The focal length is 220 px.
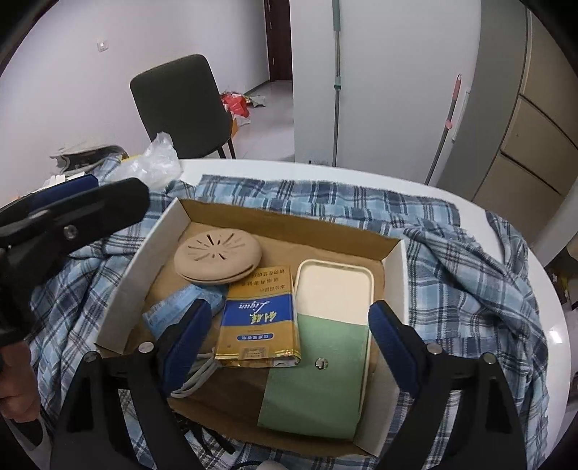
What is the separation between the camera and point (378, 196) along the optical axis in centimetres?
27.3

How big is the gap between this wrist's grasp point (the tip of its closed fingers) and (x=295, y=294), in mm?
67

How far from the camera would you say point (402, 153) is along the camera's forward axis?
108.4 cm

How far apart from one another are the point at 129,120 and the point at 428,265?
1.97m

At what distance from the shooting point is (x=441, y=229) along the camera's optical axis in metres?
0.23

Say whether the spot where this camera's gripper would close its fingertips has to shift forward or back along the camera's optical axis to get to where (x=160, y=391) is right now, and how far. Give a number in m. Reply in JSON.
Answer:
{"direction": "back", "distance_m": 0.079}

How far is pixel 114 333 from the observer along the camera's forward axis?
14.8 cm

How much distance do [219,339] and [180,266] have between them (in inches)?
2.84

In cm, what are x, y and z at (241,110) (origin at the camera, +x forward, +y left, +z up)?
(197.6, 48.5, 136.0)

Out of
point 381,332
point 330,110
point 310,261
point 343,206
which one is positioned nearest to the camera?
point 381,332

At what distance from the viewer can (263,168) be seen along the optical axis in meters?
0.32

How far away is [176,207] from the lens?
8.74 inches

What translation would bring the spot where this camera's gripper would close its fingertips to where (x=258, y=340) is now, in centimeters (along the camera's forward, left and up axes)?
(0.7, 2.0, -2.9)

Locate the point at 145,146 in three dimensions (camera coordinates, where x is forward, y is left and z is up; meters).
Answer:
(1.483, 1.214, 0.813)

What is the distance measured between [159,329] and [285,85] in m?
3.83

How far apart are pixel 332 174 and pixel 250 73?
334.7 cm

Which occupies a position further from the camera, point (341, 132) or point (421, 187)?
point (341, 132)

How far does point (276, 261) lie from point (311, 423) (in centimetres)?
14.9

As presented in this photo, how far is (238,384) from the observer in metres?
0.15

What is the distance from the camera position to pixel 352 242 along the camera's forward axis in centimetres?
20.3

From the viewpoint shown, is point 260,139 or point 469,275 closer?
point 469,275

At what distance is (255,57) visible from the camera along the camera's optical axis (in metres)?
2.52

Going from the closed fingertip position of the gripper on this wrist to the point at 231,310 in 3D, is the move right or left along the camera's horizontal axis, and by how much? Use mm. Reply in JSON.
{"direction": "left", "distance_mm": 44}

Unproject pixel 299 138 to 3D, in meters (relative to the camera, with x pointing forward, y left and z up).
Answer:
(1.272, -0.070, 0.637)

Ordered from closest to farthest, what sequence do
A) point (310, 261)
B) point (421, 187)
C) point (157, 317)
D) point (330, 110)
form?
1. point (157, 317)
2. point (310, 261)
3. point (421, 187)
4. point (330, 110)

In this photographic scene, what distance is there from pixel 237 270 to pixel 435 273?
0.20 metres

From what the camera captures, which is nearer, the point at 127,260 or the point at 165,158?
the point at 127,260
